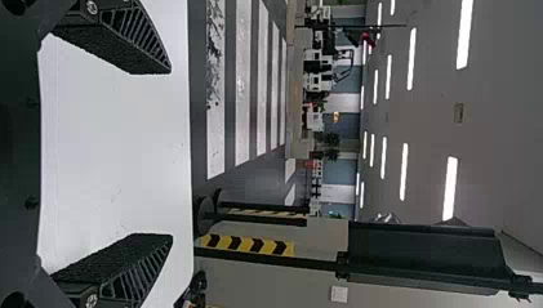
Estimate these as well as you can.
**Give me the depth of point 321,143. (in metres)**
approximately 13.938 m

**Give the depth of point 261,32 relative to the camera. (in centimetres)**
approximately 399.9 cm

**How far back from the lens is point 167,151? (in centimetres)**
approximately 53.0 cm

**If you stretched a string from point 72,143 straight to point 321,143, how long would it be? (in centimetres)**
approximately 1388.4 cm

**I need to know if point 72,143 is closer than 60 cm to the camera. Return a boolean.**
true

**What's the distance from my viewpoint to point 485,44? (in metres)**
approximately 3.017 m

